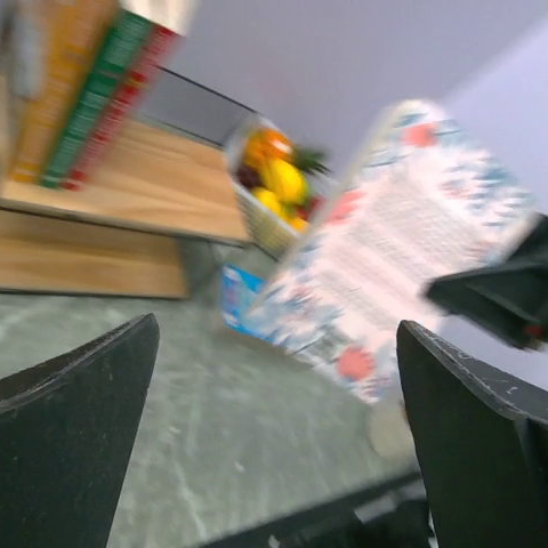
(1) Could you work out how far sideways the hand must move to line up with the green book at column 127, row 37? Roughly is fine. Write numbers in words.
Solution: left by eleven centimetres
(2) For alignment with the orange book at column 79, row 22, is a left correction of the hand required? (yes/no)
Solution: yes
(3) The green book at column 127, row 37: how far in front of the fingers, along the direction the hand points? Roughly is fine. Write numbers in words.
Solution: twenty-four centimetres
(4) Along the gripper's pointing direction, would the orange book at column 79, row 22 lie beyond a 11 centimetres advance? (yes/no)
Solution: yes
